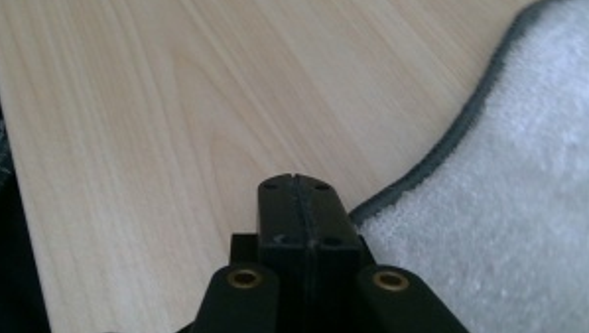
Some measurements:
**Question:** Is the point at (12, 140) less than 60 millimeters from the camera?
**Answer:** no

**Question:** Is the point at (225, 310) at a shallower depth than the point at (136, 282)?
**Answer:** yes

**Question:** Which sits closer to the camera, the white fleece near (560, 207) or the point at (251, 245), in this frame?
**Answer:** point at (251, 245)

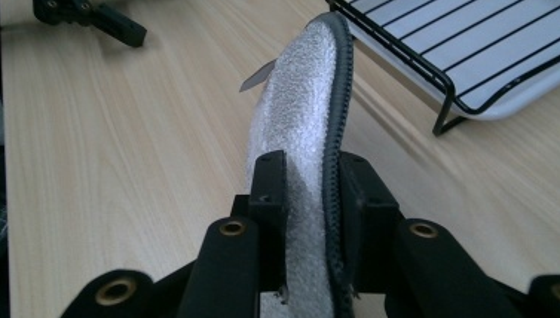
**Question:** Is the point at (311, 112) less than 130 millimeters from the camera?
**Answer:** yes

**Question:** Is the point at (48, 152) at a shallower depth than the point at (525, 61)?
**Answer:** no

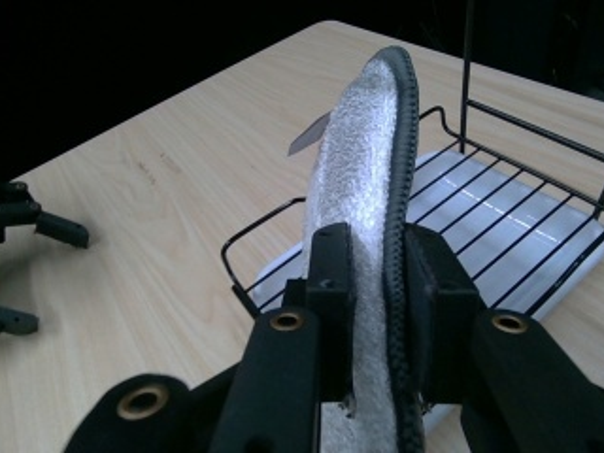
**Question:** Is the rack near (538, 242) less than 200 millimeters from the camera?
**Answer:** no

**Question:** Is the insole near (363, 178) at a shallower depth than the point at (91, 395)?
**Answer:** yes

